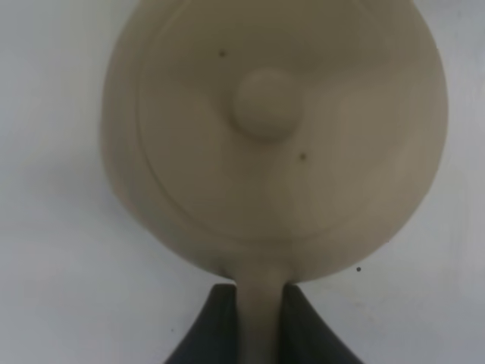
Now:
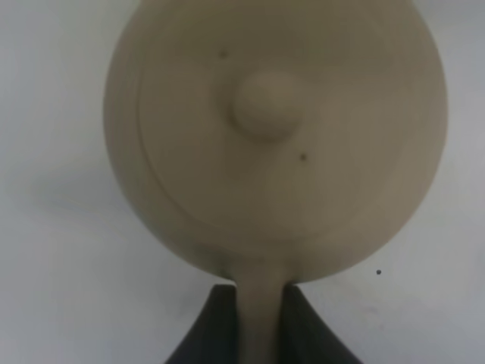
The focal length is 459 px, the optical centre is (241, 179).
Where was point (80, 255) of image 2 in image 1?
[88, 306]
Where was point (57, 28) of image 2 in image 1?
[22, 105]
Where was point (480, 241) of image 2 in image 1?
[451, 226]
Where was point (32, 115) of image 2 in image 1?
[19, 187]
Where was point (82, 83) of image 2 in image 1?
[54, 151]
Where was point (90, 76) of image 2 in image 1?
[60, 143]
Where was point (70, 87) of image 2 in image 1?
[46, 156]
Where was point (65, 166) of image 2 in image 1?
[57, 228]
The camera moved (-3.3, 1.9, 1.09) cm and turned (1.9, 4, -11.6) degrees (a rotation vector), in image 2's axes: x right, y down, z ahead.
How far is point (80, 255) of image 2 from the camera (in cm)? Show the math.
Match in image 1: (88, 306)
Lens distortion: small
With the camera's turn undone = (88, 306) rotated by (-1.9, -4, 11.6) degrees = (25, 288)
Disparity in x = 25 - 80 = -55 px
Pixels from centre = 25 - 241 = -216 px
Depth = (focal length * move right - pixels from centre * move ahead) / disparity = (459 * (-3.3) - (-216) * 1.09) / (-55) = (-1514.7 - (-235.44)) / (-55) = -1279.26 / (-55) = 23.3 cm
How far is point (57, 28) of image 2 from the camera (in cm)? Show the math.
Match in image 1: (22, 105)
Lens distortion: small
With the camera's turn undone = (22, 105) rotated by (-1.9, -4, 11.6) degrees = (2, 71)
Disparity in x = 2 - 57 = -55 px
Pixels from centre = 2 - 241 = -239 px
Depth = (focal length * move right - pixels from centre * move ahead) / disparity = (459 * (-3.3) - (-239) * 1.09) / (-55) = (-1514.7 - (-260.51)) / (-55) = -1254.19 / (-55) = 22.8 cm
